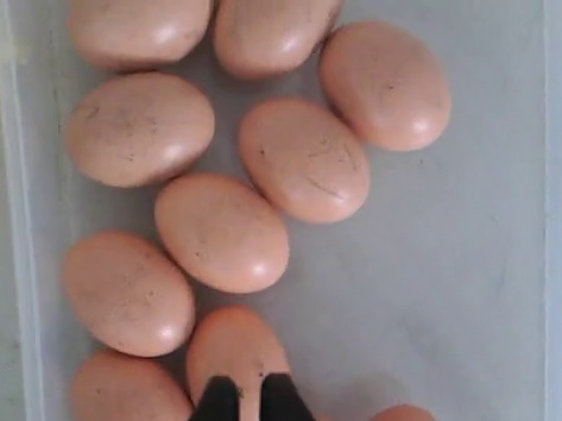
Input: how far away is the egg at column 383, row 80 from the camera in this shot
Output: Estimated at 22.2 centimeters.
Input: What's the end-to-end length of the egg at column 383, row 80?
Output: That's around 5.7 centimeters.
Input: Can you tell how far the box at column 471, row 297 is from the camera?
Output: 28.2 centimeters, roughly.
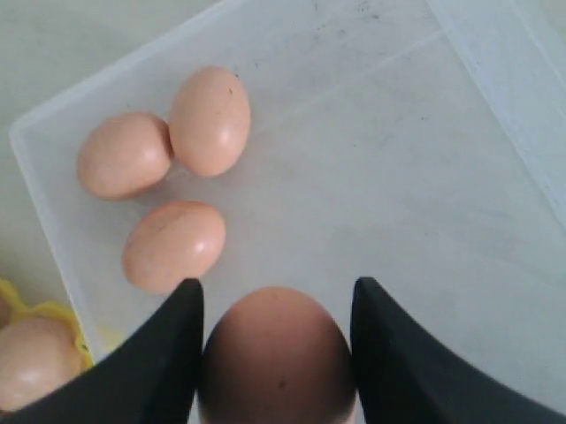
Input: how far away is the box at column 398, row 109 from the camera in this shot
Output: Estimated at 24.7 centimeters.
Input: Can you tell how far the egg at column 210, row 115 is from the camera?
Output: 21.6 centimeters, roughly.
